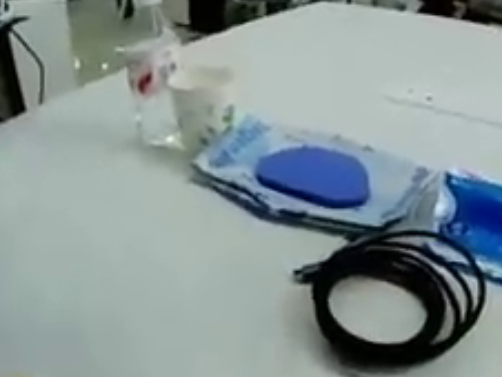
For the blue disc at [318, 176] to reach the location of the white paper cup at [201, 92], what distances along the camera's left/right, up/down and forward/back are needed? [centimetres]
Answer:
Left 11.4 cm, then up 8.3 cm, then forward 1.7 cm.
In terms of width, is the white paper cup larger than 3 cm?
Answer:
Yes.
